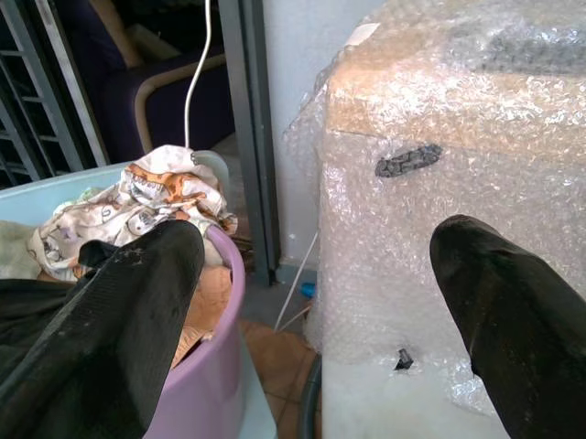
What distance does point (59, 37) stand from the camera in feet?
3.731

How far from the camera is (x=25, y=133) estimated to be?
120.1 centimetres

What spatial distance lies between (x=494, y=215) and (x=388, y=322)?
158 mm

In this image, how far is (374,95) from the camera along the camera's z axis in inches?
11.45

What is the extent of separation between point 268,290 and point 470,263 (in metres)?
1.094

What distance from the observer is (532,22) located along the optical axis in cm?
26.1

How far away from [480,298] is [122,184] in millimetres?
576

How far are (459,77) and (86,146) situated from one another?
4.456 feet

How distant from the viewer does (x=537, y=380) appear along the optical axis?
0.203ft

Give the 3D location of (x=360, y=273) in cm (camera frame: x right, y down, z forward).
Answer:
(6.4, 5.3, 37.2)

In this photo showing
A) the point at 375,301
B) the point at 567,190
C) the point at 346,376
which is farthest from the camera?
the point at 346,376

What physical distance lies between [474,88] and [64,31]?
1.339 meters

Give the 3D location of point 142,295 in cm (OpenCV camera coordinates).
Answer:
(-2.7, 1.4, 6.6)

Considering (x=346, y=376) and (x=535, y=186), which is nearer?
(x=535, y=186)

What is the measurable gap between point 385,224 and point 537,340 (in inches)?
10.75

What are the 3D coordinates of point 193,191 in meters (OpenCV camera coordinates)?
(-0.145, -0.040, 0.526)

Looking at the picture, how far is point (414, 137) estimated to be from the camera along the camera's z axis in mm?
289

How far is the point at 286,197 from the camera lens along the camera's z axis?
104.6 cm

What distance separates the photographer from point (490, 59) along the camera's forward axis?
254 millimetres

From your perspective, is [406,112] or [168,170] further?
[168,170]

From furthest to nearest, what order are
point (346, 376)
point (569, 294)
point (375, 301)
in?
point (346, 376) → point (375, 301) → point (569, 294)

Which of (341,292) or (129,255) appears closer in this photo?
(129,255)

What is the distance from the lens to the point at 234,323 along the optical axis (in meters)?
0.395
